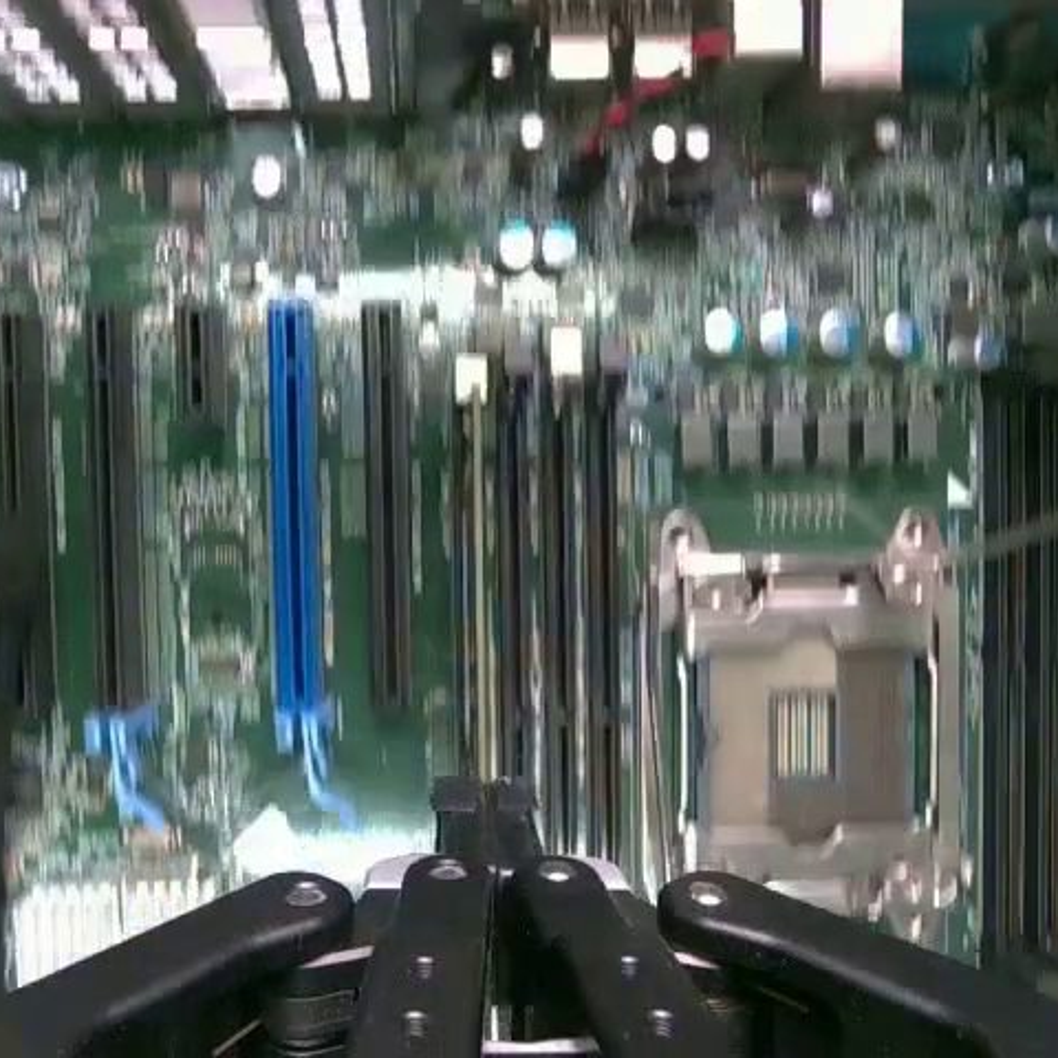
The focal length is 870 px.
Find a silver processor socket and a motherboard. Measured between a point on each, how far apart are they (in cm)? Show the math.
Silver processor socket: pixel (821, 715), depth ≈ 20.1 cm
Motherboard: pixel (265, 474), depth ≈ 19.9 cm
Offset across the image ≈ 14.0 cm
Depth offset = 20.1 − 19.9 = 0.2 cm
Straight-line distance = √(offset across the image² + depth offset²) = √(14.0² + 0.2²) = 14.0 cm
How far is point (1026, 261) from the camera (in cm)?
20.3
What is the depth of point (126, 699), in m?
0.20
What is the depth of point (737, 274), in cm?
20.1
